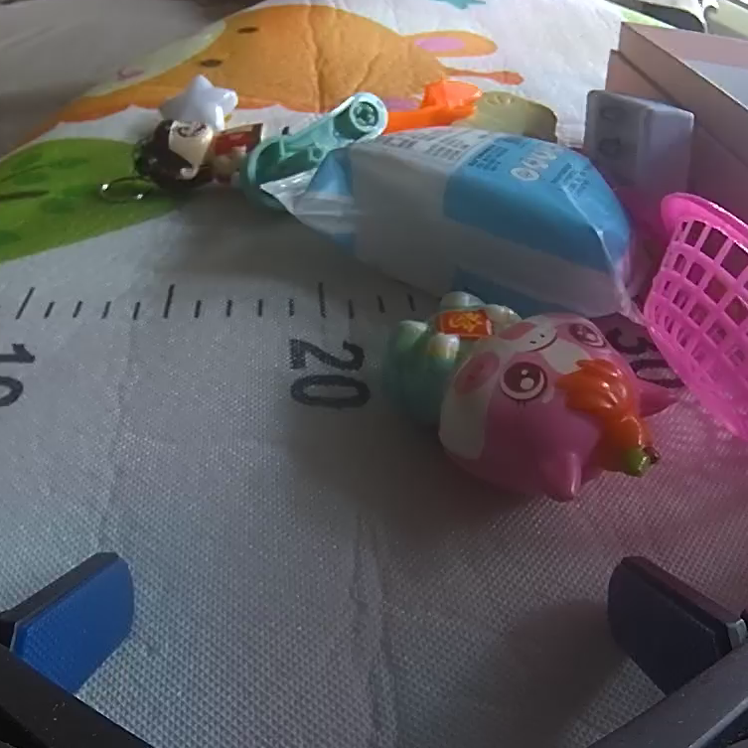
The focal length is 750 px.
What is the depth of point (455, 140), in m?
0.235
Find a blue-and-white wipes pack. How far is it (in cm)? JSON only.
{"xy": [513, 222], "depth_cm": 20.6}
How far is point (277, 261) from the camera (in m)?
0.259
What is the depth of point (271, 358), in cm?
21.6
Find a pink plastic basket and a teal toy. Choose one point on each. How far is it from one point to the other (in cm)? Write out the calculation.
Pink plastic basket: at (733, 320), depth ~ 16.8 cm
Teal toy: at (424, 356), depth ~ 18.1 cm
Difference across the image ~ 7.7 cm
Depth difference = 18.1 - 16.8 = 1.3 cm
Total distance = sqrt(difference across the image**2 + depth difference**2) = sqrt(7.7**2 + 1.3**2) = 7.8 cm
